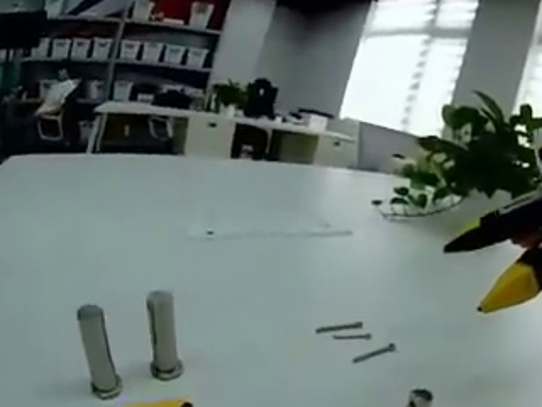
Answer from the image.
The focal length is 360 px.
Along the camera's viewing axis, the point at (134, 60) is 469cm out.
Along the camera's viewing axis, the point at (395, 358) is 29cm out.
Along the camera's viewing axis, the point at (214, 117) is 294cm out.
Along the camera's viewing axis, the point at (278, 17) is 535cm out.
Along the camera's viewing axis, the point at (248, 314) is 34cm out.
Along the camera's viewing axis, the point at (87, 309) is 21cm out.
